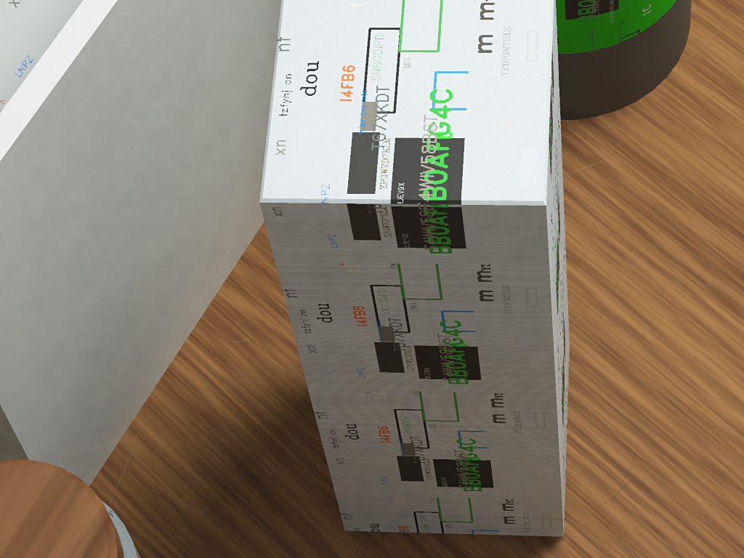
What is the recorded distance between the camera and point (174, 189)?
2.342 feet

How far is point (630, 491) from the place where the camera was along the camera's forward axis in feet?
2.39

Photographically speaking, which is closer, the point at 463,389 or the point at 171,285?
the point at 463,389

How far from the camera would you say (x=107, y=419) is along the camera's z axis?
0.74 metres

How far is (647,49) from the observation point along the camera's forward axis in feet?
2.55

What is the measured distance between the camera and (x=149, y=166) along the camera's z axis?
69.1 cm

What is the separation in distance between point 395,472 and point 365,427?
0.103 ft

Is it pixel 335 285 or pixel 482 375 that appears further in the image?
pixel 482 375

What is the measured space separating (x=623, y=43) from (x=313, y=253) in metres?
0.23

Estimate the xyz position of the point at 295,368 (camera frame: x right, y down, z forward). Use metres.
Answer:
(-0.025, 0.030, 0.762)

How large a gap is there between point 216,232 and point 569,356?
12.3cm

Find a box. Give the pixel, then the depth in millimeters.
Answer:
[426, 256], 574 millimeters

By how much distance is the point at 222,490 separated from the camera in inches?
29.22

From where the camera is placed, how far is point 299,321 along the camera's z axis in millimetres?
609

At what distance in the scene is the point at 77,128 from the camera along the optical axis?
64.0 centimetres

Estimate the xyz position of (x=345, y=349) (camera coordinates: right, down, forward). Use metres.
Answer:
(-0.007, 0.019, 0.621)

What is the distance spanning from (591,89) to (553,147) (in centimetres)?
20.1
